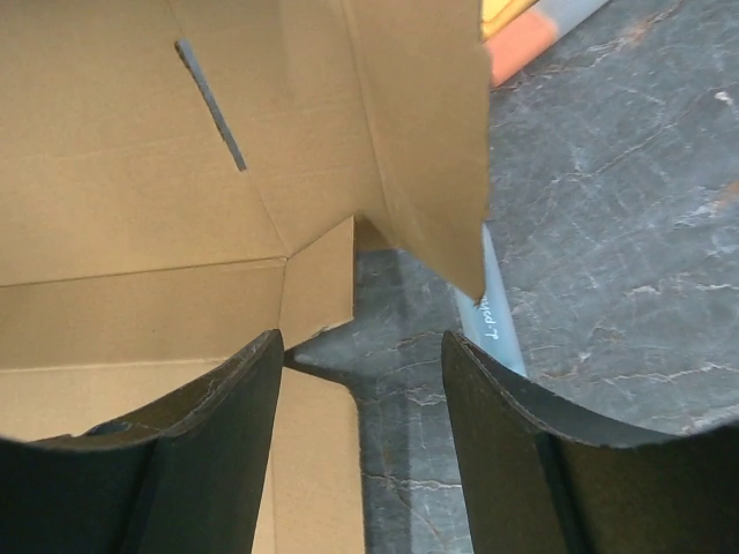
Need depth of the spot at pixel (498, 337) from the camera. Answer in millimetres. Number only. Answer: 209
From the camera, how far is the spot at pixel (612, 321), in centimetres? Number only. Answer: 21.4
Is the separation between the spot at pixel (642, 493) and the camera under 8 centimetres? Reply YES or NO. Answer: YES.
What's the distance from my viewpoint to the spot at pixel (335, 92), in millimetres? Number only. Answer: 172
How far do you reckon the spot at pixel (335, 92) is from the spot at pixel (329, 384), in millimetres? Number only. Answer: 138
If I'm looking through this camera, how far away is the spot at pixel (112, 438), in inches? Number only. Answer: 2.6
